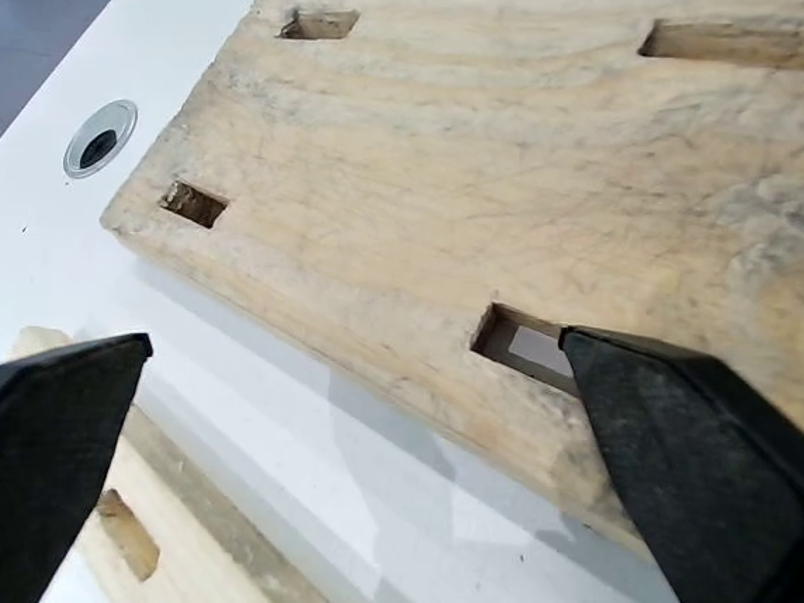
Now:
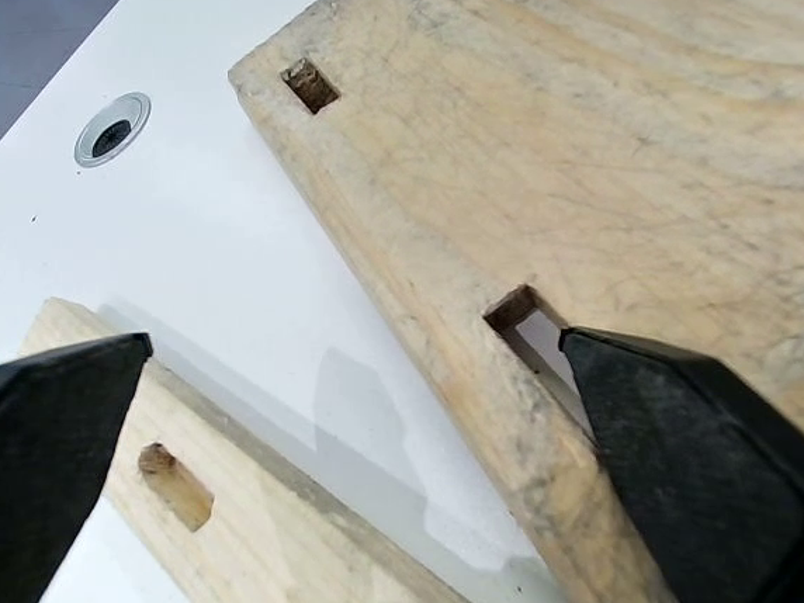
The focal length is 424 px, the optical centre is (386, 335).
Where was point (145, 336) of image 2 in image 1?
on the gripper
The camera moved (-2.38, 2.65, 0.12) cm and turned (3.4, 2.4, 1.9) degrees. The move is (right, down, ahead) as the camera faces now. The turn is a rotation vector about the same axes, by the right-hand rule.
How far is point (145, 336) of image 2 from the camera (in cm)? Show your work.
Same point in image 1: it moves with the camera, so can't triangulate
Depth by eye ≈ 9.4 cm
